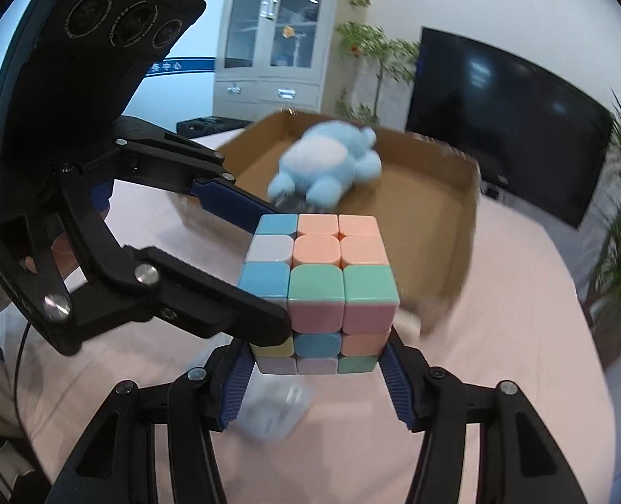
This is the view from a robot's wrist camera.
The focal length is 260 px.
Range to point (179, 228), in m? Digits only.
0.385
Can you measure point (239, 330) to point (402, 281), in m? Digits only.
0.274
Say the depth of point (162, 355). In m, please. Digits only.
0.218
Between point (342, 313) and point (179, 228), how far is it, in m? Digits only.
0.375
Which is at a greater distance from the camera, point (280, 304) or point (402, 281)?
point (402, 281)
